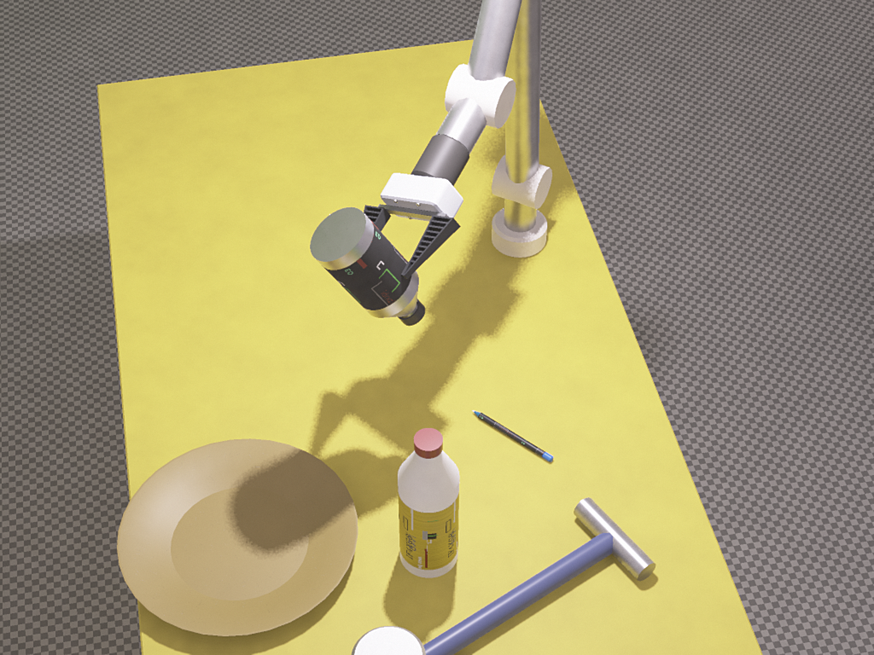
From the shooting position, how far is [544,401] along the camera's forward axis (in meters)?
1.833

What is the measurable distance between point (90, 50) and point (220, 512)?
223.2cm

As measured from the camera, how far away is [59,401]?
2.901m

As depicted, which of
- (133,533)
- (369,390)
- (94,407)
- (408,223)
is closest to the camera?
(133,533)

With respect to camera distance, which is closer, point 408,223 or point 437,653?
point 437,653

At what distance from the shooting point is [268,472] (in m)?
1.745

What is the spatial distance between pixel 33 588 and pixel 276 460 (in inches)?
41.13

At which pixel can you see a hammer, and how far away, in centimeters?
[550,579], 162.8 centimeters

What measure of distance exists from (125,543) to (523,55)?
71.9 cm

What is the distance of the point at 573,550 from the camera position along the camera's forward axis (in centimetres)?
166.0

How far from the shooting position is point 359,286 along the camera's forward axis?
1555 mm

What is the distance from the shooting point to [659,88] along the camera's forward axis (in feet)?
11.721

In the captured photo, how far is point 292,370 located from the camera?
1.867m

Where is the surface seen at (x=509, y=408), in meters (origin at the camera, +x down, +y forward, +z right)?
(0.099, 1.825, 0.088)

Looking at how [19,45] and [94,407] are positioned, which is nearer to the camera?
[94,407]

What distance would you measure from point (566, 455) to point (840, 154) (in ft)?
6.170

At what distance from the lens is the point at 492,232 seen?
2.005m

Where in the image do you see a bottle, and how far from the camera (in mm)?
(428, 507), 1564 mm

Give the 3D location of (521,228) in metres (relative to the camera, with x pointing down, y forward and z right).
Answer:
(-0.130, 1.983, 0.112)
